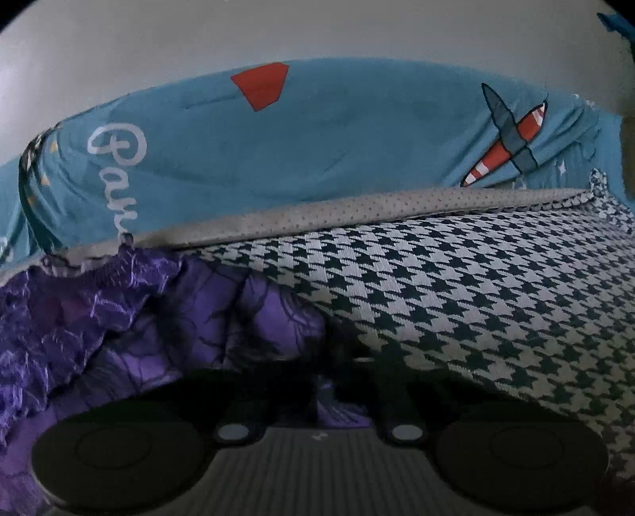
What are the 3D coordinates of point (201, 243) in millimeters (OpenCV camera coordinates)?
(-114, -31, 271)

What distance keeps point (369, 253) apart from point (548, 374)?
0.547 ft

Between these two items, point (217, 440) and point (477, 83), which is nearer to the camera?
point (217, 440)

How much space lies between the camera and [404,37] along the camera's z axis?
307 mm

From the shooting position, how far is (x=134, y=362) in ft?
0.513

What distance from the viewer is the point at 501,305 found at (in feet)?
0.599

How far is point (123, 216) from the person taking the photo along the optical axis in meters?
0.276

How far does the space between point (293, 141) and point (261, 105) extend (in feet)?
0.168

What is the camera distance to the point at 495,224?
267 mm

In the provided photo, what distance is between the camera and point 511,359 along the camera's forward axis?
0.488 feet

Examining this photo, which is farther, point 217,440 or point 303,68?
point 303,68

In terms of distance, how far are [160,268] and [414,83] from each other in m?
0.315

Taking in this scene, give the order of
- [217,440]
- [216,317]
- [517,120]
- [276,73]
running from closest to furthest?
1. [217,440]
2. [216,317]
3. [276,73]
4. [517,120]

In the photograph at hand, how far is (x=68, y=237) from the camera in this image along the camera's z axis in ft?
0.882

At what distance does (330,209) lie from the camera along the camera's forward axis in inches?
11.29

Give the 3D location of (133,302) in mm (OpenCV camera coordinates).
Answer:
(-143, 20, 195)

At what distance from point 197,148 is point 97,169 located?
12.8 cm

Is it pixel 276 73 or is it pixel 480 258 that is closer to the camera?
pixel 480 258

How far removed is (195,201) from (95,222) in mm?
136

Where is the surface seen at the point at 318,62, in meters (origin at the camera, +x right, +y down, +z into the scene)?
(-0.001, -0.228, 0.256)

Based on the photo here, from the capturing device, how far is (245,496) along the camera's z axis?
3.8cm

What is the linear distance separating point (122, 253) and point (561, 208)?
0.526 m

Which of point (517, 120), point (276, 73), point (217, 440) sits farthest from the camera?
point (517, 120)
